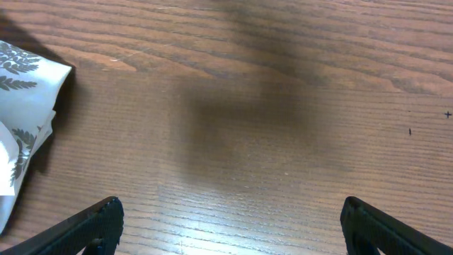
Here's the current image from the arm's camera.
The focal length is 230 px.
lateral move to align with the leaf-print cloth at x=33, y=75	16.4 cm left.
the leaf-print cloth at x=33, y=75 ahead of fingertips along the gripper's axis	12.0 cm.
